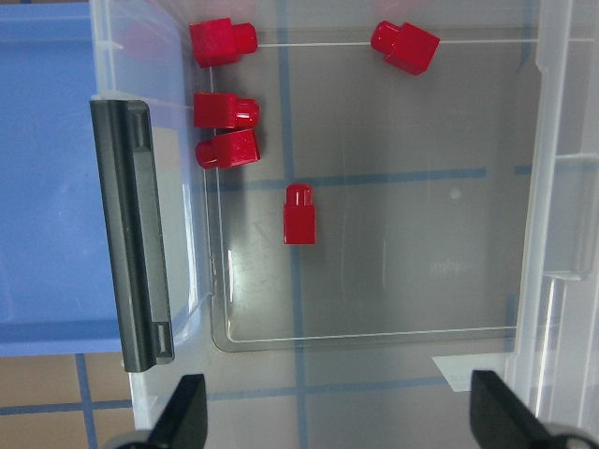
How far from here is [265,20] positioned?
416 mm

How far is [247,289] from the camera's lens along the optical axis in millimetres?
467

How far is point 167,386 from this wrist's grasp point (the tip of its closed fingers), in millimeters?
213

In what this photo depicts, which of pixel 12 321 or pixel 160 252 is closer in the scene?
pixel 160 252

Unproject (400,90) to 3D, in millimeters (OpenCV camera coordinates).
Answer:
(99, -137, 436)

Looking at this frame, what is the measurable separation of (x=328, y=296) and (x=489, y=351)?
199 mm

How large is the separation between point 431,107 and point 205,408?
0.383 meters

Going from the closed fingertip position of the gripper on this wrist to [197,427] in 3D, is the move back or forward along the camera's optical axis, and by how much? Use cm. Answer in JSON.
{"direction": "back", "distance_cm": 2.7}

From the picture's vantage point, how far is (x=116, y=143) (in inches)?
10.38

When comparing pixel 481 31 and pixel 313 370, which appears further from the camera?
pixel 313 370

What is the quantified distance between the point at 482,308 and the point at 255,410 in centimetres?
27.9

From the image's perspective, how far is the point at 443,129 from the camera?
1.463 feet

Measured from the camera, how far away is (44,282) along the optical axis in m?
0.455

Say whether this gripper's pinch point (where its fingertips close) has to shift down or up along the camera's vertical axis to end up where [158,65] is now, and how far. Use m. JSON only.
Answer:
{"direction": "up", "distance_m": 0.183}

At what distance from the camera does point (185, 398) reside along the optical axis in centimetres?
12.8

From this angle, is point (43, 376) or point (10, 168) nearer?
point (10, 168)

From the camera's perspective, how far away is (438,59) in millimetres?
432

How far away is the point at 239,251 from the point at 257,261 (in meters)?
0.023

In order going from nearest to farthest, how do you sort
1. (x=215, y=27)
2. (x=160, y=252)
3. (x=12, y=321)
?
(x=160, y=252), (x=215, y=27), (x=12, y=321)

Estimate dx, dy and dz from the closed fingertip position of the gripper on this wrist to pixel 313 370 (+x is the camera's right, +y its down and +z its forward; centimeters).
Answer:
(0.0, 10.5, 32.8)

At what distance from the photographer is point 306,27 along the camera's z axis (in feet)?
1.378

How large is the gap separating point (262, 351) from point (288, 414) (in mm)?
84

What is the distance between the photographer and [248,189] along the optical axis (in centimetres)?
44.8

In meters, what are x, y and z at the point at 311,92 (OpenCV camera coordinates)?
(0.009, -0.134, 0.433)

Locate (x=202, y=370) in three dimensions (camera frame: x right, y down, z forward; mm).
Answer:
(-105, 154, 461)

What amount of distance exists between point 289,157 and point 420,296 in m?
0.208

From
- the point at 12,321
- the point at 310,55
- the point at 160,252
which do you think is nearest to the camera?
the point at 160,252
